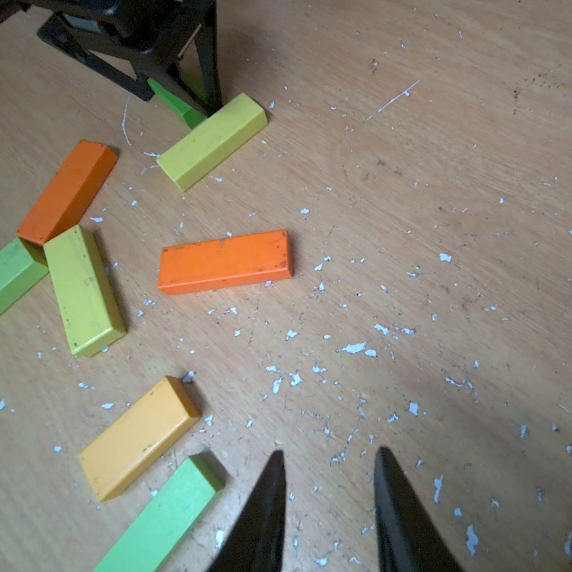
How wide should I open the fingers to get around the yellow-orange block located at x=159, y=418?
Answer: 31 mm
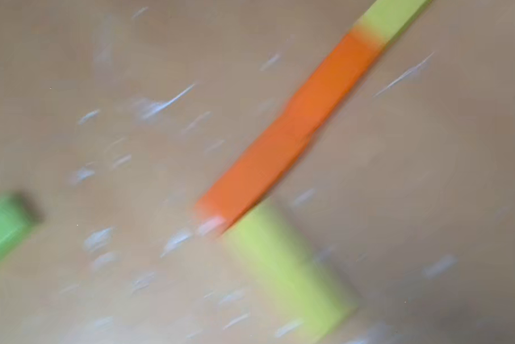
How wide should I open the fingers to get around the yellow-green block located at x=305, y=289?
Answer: 40 mm
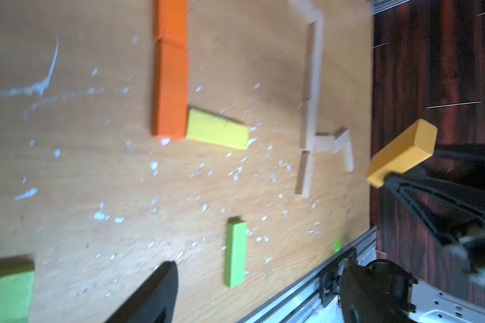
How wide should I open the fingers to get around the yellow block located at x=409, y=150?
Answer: 28 mm
